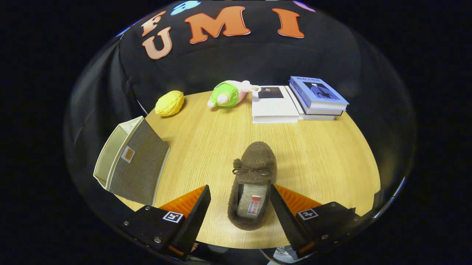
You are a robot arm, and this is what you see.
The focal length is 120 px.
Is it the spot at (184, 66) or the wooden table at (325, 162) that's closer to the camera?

the wooden table at (325, 162)

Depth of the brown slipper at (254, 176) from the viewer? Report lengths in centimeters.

21.0 cm

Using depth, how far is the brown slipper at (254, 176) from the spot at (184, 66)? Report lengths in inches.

33.0 in

